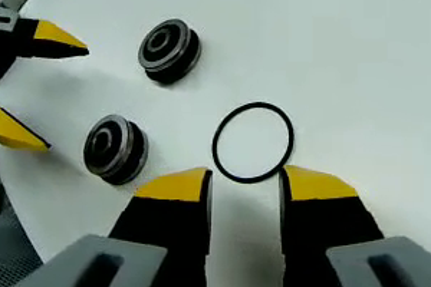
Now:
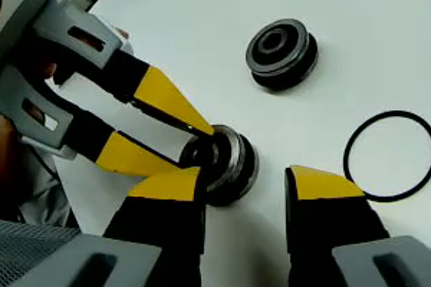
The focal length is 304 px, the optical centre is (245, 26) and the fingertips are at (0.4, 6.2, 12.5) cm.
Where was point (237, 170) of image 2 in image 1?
[126, 153]
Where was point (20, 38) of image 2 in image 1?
out of view
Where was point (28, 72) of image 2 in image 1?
out of view
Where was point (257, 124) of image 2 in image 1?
[148, 114]
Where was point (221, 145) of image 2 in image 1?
[114, 131]
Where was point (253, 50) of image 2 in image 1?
[144, 49]
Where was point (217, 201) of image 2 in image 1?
[115, 181]
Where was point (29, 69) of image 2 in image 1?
out of view
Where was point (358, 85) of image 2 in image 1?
[230, 78]
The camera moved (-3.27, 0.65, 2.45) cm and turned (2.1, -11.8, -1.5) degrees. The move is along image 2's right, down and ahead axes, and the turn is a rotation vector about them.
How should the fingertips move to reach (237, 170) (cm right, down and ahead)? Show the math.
In image 1: (126, 153)
Lens distortion: too large to triangulate
Depth: about 13.5 cm
Right of the camera: about -0.4 cm
Down from the camera: about 7.0 cm
Offset = (right, down, depth) - fingertips = (-0.4, 7.0, 13.5) - (0.4, 6.2, 12.5) = (-0.8, 0.8, 1.0) cm
Between the fingers? maybe
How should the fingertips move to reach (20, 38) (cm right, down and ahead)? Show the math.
In image 1: out of view, so can't triangulate
Depth: about 14.4 cm
Right of the camera: about -13.3 cm
Down from the camera: about 0.7 cm
Offset = (right, down, depth) - fingertips = (-13.3, 0.7, 14.4) - (0.4, 6.2, 12.5) = (-13.7, -5.5, 1.9) cm
Between the fingers? no
